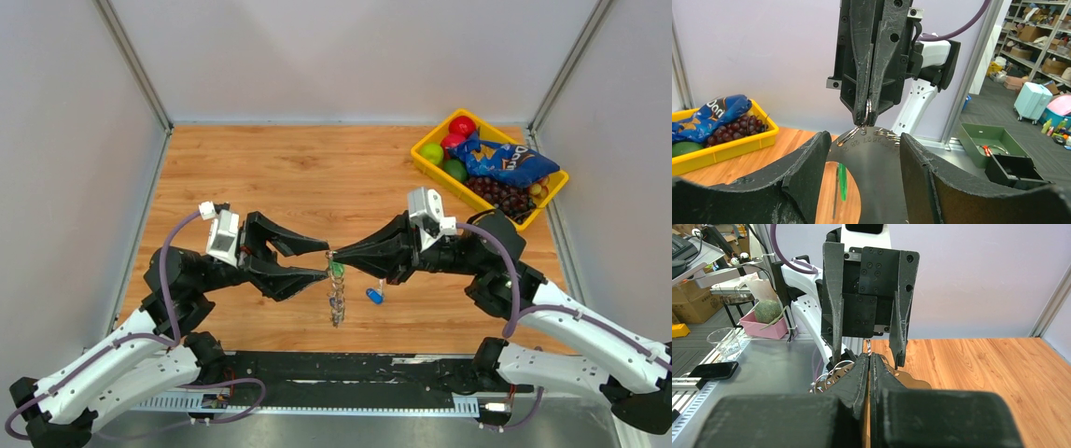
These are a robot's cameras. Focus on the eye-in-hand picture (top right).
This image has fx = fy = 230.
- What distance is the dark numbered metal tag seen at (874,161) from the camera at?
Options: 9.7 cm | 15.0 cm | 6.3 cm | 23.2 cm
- 15.0 cm
